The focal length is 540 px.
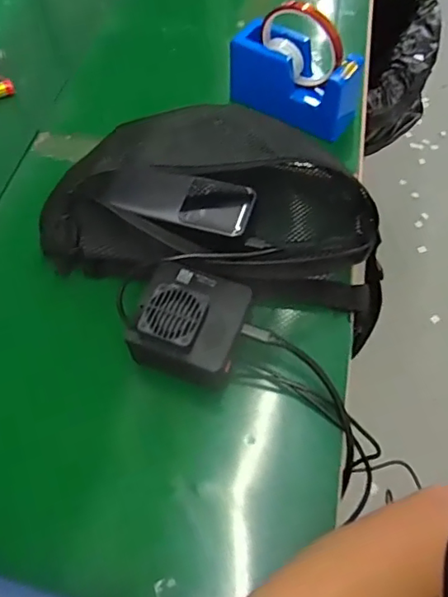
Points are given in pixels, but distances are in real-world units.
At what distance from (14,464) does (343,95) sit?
0.575 m

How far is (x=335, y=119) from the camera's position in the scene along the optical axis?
51.7cm

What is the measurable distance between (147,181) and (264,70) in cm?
18.6

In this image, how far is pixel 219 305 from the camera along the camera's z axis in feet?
1.335

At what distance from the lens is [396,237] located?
141.0cm

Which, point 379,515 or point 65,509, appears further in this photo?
point 65,509

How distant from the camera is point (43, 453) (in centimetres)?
71.2

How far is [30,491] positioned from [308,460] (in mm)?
339

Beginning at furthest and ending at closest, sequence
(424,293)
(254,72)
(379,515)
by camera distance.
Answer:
1. (424,293)
2. (254,72)
3. (379,515)

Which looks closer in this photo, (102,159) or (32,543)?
(102,159)

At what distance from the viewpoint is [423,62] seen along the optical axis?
0.897 m

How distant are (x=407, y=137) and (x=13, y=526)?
4.436 feet

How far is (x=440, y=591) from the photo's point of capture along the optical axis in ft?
1.031

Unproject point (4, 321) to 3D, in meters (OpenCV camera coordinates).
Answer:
(-0.282, 0.027, 0.706)

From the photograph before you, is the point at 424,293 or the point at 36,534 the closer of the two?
the point at 36,534

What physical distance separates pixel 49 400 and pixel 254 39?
1.683 feet

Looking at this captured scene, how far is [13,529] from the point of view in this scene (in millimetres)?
676

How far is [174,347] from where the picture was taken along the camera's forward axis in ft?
1.260

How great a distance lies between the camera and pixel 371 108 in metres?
0.853

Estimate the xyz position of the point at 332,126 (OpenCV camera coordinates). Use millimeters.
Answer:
(109, -175, 524)

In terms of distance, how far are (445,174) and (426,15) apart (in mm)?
674

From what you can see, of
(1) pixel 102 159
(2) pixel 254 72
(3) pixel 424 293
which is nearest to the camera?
(1) pixel 102 159

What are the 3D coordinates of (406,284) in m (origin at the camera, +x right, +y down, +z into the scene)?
(0.479, -0.041, 1.414)
